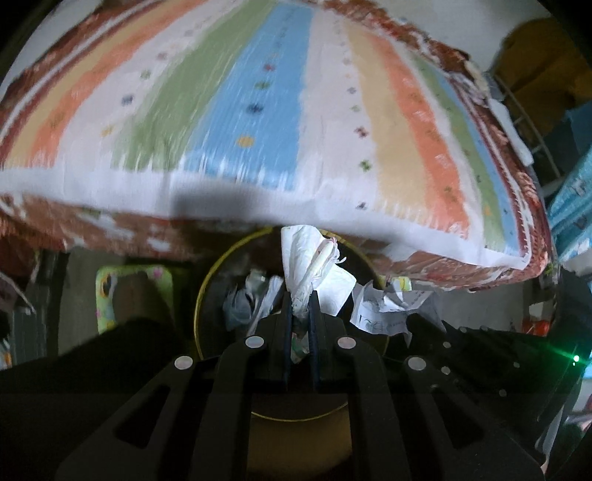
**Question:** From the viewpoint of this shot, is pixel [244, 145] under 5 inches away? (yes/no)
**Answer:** No

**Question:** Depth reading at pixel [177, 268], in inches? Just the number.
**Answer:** 18.8

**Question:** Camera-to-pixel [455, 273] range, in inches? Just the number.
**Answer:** 15.8

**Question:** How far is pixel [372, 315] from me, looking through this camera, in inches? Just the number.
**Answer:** 7.2

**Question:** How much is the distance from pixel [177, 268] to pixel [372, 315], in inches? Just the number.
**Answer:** 17.9

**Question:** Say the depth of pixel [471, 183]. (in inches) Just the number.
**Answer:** 14.3

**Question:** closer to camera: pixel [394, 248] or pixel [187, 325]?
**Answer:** pixel [394, 248]

